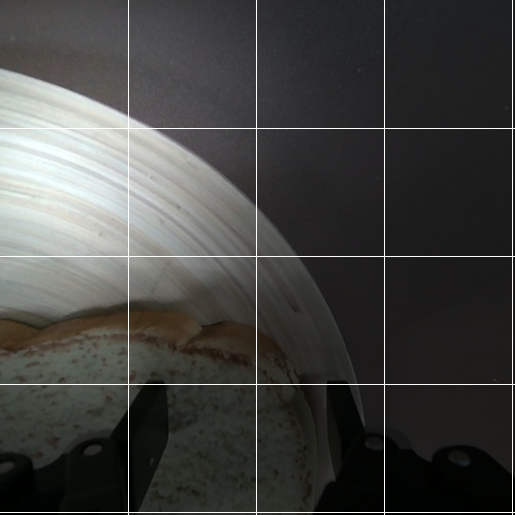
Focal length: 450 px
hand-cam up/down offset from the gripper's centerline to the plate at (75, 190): 0.08 m up.
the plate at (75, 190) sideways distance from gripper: 0.05 m left.
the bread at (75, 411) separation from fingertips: 0.06 m.
